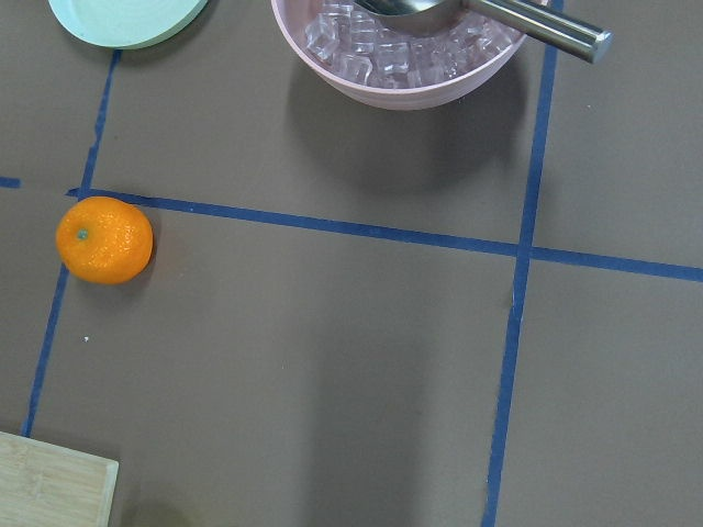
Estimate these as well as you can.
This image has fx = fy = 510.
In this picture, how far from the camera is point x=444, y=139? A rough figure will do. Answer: 42 cm.
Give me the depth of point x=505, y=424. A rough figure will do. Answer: 38 cm.
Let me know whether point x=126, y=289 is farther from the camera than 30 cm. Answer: Yes.
